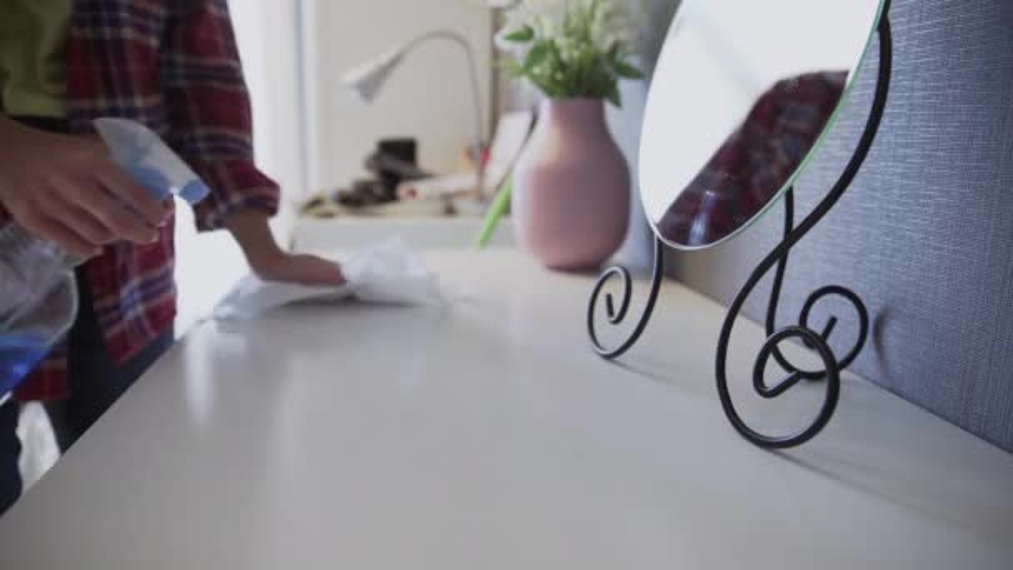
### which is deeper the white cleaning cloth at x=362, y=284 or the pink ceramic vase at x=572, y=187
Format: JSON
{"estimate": "pink ceramic vase"}

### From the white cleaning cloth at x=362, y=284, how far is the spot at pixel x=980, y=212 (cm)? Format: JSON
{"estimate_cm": 49.8}

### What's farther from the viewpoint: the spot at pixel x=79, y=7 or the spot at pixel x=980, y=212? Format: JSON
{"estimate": "spot at pixel x=79, y=7"}

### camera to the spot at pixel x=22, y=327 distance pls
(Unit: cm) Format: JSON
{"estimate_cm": 60.3}

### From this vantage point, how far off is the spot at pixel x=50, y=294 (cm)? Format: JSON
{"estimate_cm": 62.3}

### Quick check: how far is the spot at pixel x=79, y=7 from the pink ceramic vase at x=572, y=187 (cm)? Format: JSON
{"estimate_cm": 48.2}

